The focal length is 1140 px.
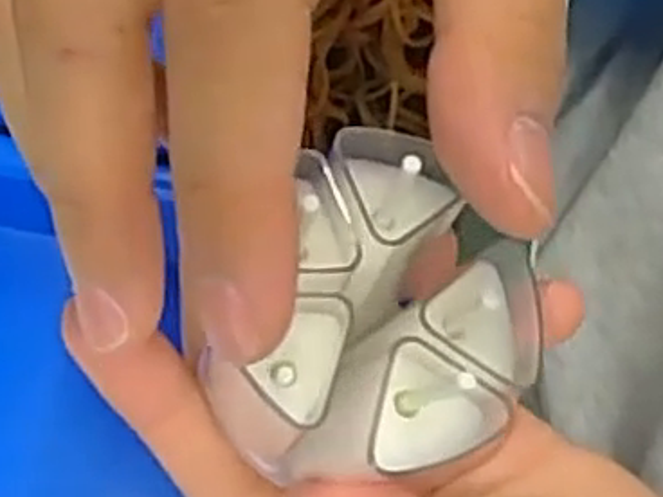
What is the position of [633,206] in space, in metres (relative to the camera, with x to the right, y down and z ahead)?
(0.101, -0.015, 0.389)

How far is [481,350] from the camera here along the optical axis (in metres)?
0.158

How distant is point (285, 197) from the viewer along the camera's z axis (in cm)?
13.7

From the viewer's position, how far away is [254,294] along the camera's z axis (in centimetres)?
13.9

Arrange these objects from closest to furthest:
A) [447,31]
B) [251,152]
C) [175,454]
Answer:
[251,152] < [447,31] < [175,454]

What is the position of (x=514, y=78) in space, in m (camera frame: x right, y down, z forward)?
(0.024, -0.023, 0.151)

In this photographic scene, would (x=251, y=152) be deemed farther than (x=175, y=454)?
No

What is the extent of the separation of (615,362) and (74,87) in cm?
31.2

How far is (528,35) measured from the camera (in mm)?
154

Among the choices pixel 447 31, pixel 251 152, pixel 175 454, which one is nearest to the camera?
pixel 251 152

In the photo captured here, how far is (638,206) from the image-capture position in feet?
1.274

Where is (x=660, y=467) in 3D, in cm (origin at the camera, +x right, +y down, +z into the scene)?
(10.7, 7.1, 38.5)

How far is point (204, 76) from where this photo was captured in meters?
0.134

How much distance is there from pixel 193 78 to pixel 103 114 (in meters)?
0.015

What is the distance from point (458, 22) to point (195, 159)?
4.4 centimetres

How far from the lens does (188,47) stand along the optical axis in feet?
0.442

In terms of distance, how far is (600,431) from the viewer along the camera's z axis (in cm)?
42.6

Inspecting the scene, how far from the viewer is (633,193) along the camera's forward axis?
1.270 ft

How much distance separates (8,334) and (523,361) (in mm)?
192

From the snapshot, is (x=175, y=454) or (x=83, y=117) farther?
(x=175, y=454)

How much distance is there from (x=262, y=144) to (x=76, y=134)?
26mm
